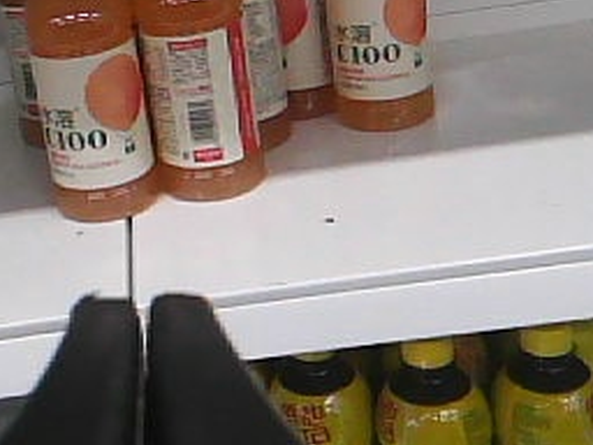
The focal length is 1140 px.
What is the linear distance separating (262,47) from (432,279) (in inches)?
7.70

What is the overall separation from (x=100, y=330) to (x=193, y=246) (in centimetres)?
52.6

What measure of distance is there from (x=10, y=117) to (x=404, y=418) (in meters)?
0.36

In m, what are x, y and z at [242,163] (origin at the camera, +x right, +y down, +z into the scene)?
(-0.031, -0.034, 0.675)

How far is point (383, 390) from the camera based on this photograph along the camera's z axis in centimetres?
72.5

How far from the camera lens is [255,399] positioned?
0.10 meters

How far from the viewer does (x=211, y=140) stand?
661mm

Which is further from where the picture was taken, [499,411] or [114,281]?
[499,411]

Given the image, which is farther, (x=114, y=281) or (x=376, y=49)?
(x=376, y=49)

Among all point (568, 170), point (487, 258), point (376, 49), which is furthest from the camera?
point (376, 49)

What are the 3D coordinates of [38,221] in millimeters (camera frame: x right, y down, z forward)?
(-154, 1, 680)

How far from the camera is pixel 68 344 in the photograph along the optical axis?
0.334 feet

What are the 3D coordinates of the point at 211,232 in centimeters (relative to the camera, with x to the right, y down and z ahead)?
(-4.7, 0.6, 64.3)

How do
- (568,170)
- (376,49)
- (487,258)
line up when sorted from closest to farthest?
(487,258), (568,170), (376,49)

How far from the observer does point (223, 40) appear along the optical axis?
64.0 centimetres

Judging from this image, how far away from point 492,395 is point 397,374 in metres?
0.06

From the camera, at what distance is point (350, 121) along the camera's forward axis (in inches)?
29.64

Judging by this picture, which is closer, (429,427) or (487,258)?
(487,258)

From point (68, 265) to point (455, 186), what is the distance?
0.22m

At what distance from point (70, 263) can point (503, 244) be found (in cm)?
22.9

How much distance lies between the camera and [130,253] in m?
0.63

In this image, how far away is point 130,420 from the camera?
9.5cm

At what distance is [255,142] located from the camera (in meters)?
0.69
